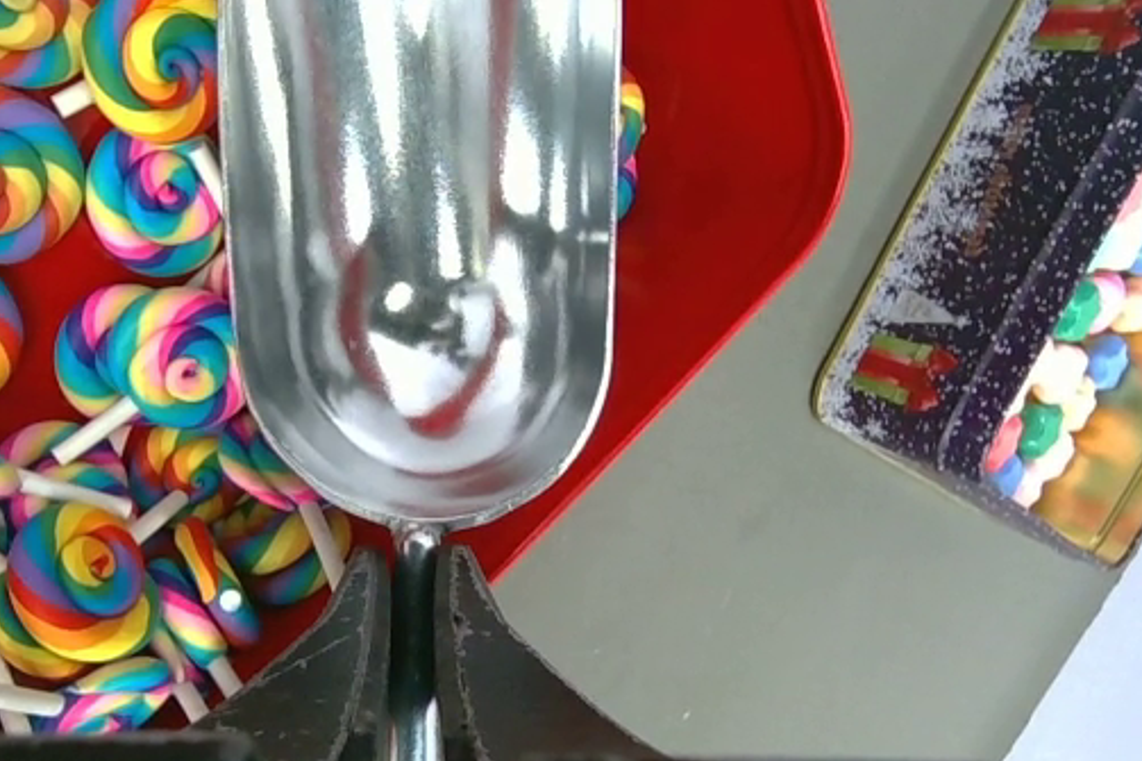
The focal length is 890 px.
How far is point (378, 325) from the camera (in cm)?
13.4
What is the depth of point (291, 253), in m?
0.133
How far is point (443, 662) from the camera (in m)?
0.093
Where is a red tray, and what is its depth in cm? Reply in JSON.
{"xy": [729, 53], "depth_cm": 16.5}
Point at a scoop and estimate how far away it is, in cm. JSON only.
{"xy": [418, 26], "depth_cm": 12.8}
